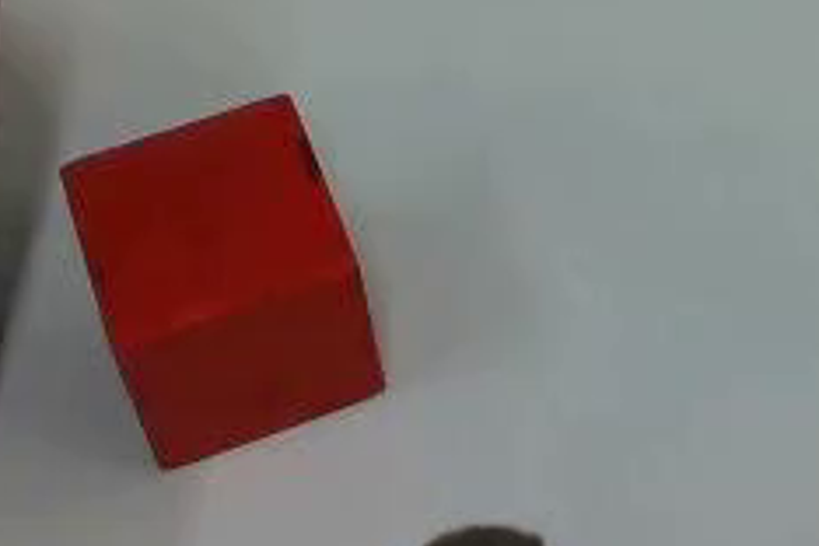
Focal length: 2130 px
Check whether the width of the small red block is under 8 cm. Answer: Yes
